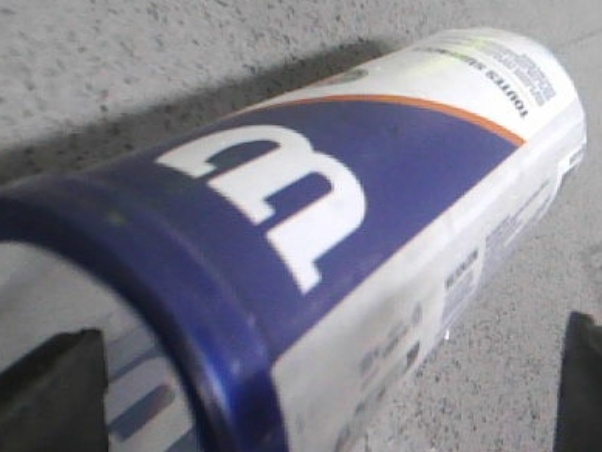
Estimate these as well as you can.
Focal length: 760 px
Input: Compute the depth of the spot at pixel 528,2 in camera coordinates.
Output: It's 45.9 cm away.
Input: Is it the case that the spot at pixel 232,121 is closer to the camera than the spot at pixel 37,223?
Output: No.
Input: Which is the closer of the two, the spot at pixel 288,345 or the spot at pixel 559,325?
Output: The closer one is the spot at pixel 288,345.
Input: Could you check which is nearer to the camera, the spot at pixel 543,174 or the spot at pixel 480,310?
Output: The spot at pixel 543,174 is the nearer one.
